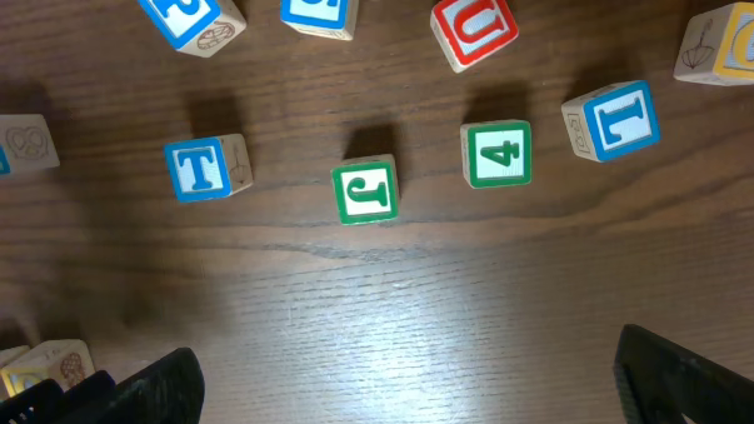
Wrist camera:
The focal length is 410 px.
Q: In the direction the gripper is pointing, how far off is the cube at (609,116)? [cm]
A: Roughly 12.2cm.
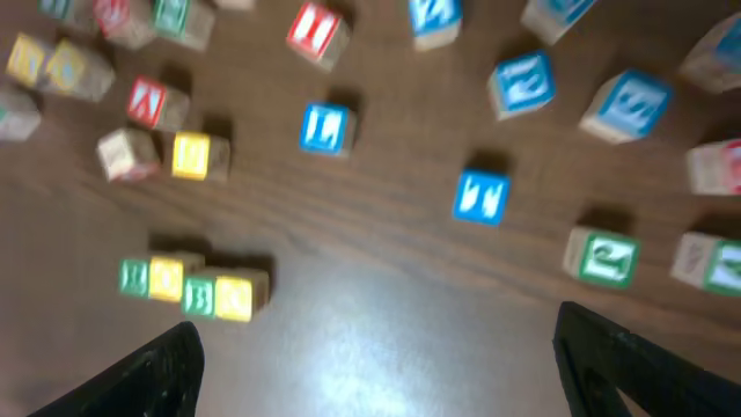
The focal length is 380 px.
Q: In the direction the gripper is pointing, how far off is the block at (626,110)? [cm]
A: Roughly 15.5cm.
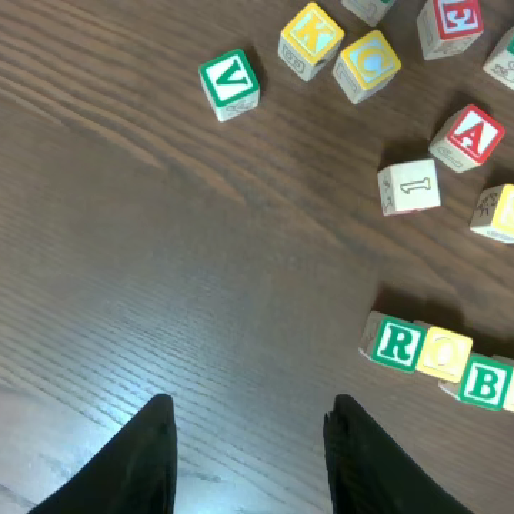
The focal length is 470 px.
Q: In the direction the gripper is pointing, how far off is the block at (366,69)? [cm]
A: Roughly 24.5cm.
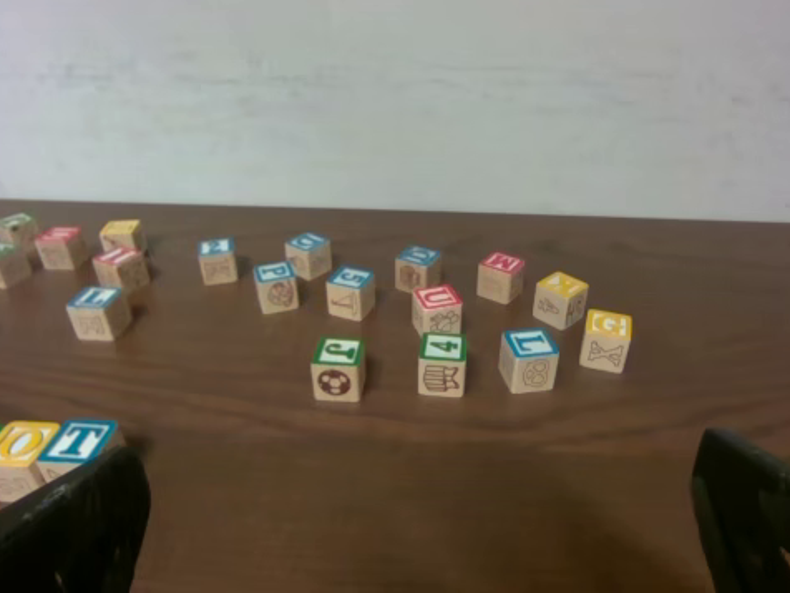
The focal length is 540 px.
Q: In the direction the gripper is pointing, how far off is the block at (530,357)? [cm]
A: Roughly 22.6cm.
